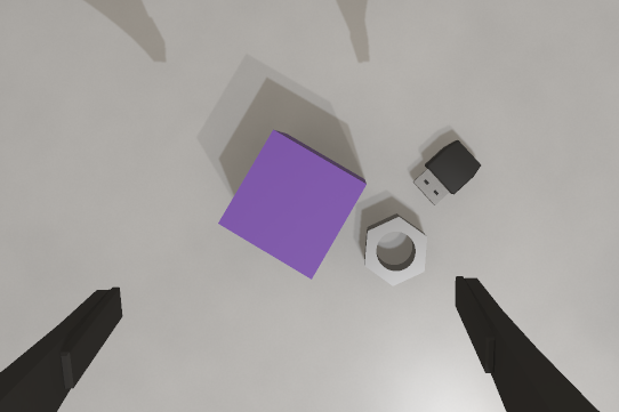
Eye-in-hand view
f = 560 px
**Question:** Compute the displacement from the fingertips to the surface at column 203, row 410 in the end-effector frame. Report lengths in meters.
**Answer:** left by 0.047 m; down by 0.110 m; forward by 0.104 m

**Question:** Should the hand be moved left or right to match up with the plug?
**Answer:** right

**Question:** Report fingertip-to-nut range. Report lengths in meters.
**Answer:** 0.120 m

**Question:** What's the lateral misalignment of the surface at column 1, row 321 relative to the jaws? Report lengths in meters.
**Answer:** left by 0.140 m

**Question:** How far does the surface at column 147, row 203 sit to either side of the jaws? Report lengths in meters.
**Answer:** left by 0.073 m

